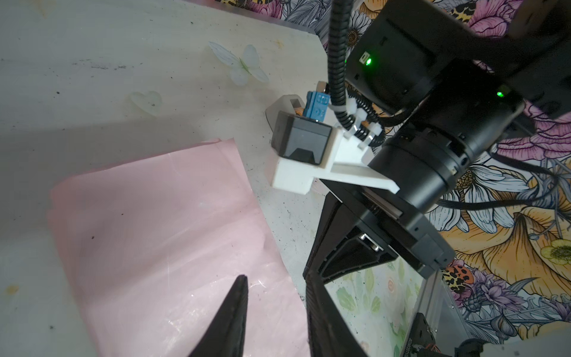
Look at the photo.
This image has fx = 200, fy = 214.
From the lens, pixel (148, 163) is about 155 mm away.
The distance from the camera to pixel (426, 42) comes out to 137 mm.
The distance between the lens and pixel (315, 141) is 125 mm.
